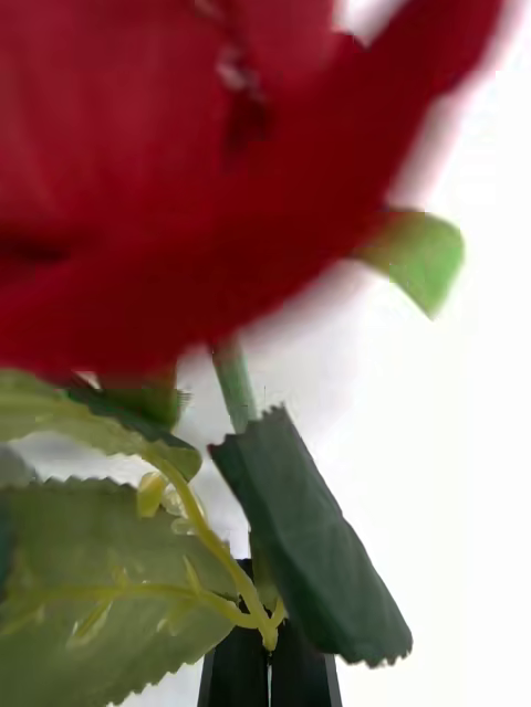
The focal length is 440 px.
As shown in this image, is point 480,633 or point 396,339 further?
point 480,633

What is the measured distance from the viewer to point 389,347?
0.10m

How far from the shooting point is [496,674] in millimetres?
138

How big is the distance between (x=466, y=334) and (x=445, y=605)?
84 mm

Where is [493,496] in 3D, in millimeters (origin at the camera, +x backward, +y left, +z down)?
(-122, -66, 40)

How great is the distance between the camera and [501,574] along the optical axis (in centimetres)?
12.8

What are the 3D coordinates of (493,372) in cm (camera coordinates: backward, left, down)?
(-11.0, -6.0, 0.5)

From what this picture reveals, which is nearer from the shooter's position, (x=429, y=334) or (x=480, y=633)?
(x=429, y=334)

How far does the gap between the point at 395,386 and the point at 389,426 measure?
0.01 meters

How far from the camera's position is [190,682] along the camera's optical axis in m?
0.13

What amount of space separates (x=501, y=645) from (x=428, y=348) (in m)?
0.10

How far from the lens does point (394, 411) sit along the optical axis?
110mm

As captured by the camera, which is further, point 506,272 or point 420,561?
point 420,561

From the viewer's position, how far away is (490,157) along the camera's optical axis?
0.10 meters

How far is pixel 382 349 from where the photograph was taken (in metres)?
0.10

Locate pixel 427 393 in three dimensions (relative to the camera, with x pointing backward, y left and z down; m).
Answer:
(-0.110, -0.042, 0.010)

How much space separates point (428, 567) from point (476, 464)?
0.111ft

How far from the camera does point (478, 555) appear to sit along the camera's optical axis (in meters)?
0.13

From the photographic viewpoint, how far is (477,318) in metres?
0.10

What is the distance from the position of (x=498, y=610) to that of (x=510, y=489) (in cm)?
4.1
